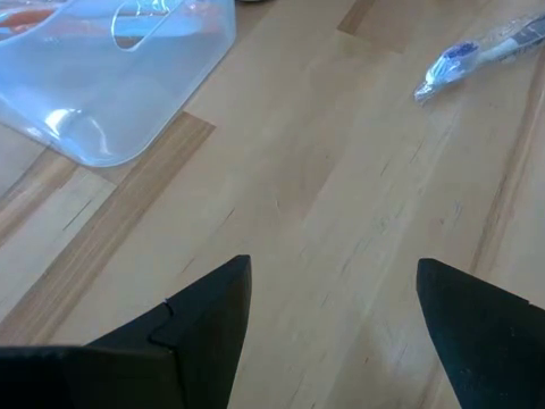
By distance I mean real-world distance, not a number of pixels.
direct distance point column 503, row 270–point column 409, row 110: 9 centimeters.
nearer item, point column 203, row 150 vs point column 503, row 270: Point column 503, row 270.
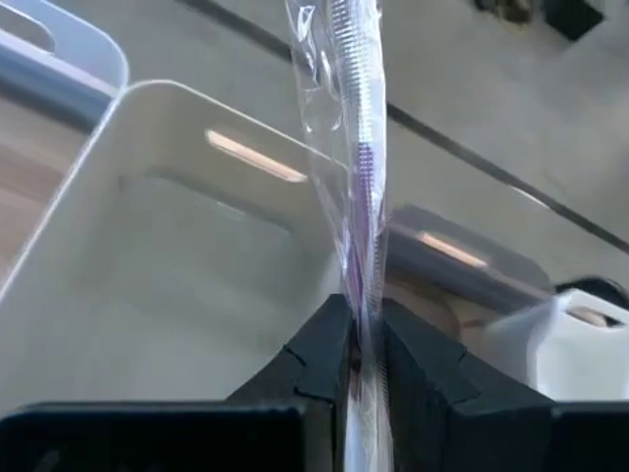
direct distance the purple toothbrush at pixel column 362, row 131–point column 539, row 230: 193 centimeters.
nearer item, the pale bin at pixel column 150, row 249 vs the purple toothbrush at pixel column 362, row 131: The purple toothbrush.
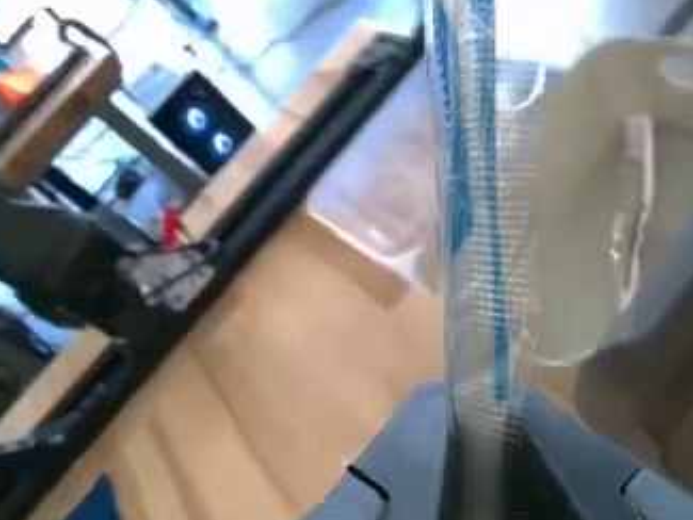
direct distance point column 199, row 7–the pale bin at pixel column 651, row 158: 427 centimeters.
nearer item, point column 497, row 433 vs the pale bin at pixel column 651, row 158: Point column 497, row 433.
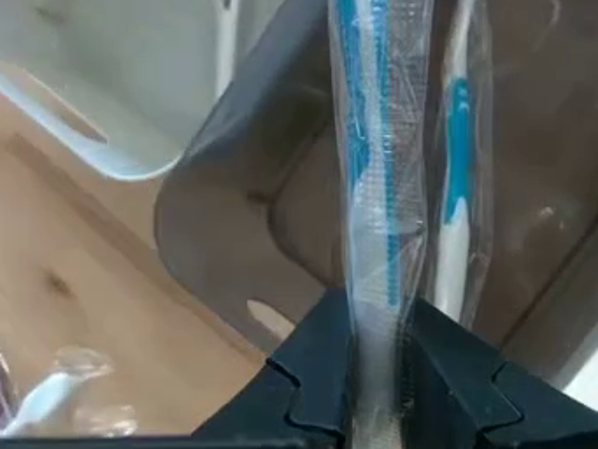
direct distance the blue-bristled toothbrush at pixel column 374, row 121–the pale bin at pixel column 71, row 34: 25 centimeters.
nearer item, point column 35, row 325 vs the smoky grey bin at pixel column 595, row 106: The smoky grey bin at pixel column 595, row 106.
